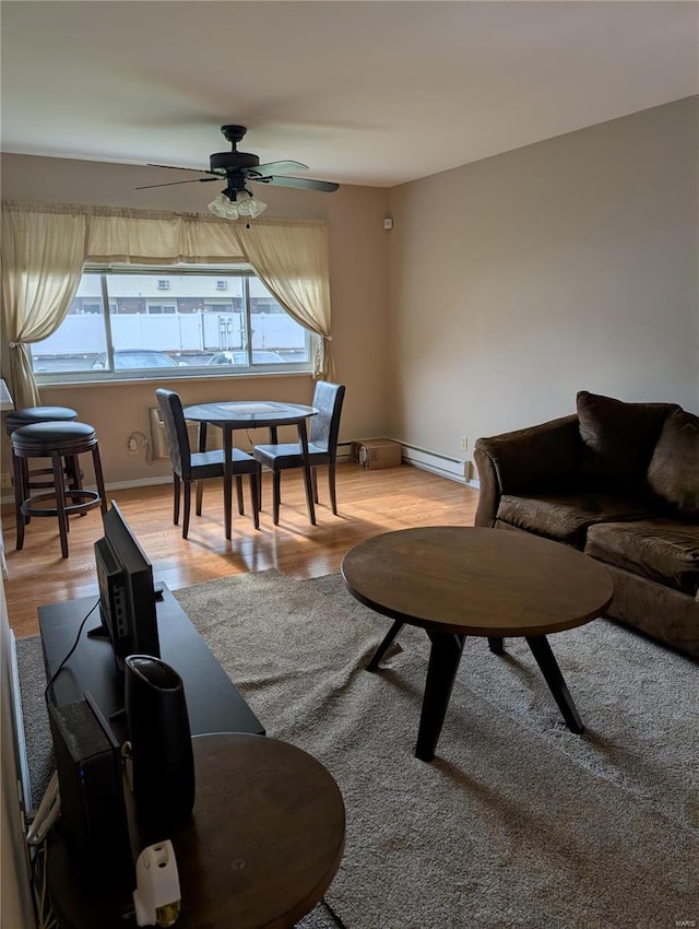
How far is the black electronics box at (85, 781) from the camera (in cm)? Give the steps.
Edges: (79, 699), (101, 887)
Physical size ≈ 28.6 cm
Apparent size = √((101 - 79)² + (887 - 699)²) = 189 px
Focal length ≈ 670 px
Depth = focal length × physical size / apparent size = 670 × 28.6 / 189 = 101.4 cm
